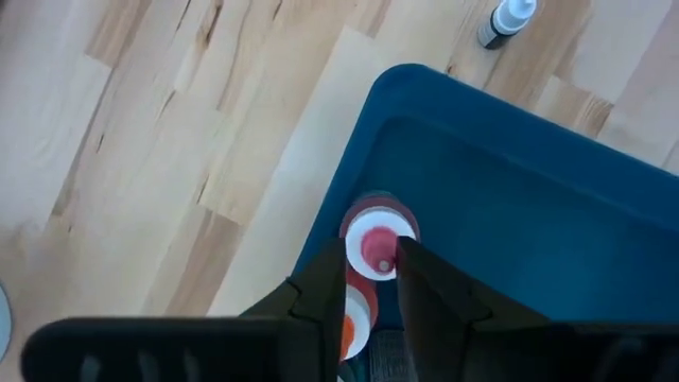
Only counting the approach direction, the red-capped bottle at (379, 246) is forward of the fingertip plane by 1 cm.
